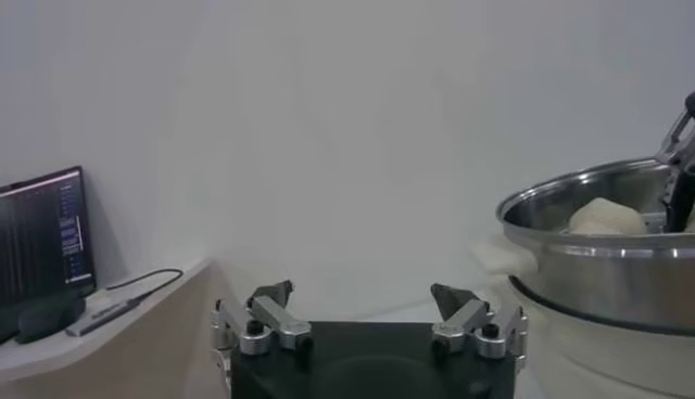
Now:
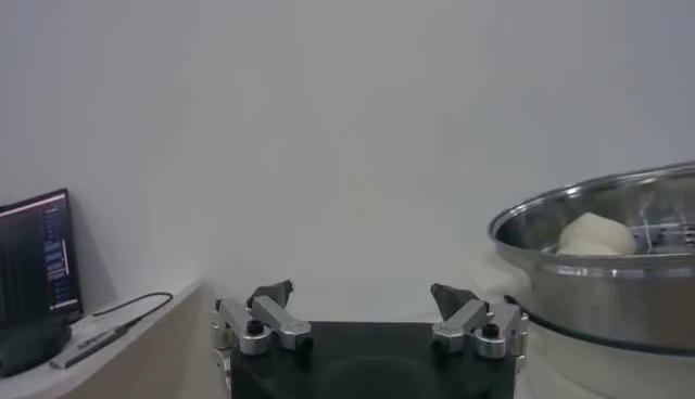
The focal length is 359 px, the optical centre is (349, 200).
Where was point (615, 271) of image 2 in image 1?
[623, 251]
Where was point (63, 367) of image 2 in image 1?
[78, 334]
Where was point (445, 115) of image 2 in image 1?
[457, 98]
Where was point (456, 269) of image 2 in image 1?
[463, 254]
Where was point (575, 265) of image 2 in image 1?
[582, 245]
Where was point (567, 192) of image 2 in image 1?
[579, 177]
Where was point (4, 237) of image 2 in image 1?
[22, 212]
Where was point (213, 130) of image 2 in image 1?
[223, 110]
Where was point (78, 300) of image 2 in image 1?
[92, 275]
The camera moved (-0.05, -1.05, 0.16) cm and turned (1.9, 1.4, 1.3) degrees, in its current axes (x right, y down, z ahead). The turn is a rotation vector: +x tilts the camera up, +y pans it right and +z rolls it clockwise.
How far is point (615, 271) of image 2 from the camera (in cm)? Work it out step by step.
In image 1: (623, 251)
Lens distortion: small
Without the rotation = (623, 251) rotated by (-1.9, -1.4, -1.3) degrees = (612, 256)
Shift in y = 256 - 271 = -15 px
Pixels from centre = 256 - 200 = 56 px
Depth = (focal length × move down - pixels from centre × move ahead) / shift = (359 × (-1.05) - 56 × 0.16) / (-15) = (-376.95 - 8.96) / (-15) = -385.91 / (-15) = 25.7 cm
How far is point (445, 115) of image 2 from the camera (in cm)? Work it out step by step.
In image 1: (457, 98)
Lens distortion: small
Without the rotation = (457, 98) rotated by (-1.9, -1.4, -1.3) degrees = (444, 109)
Shift in y = 109 - 115 = -6 px, too small to triangulate
Estimated depth ≈ 65.5 cm
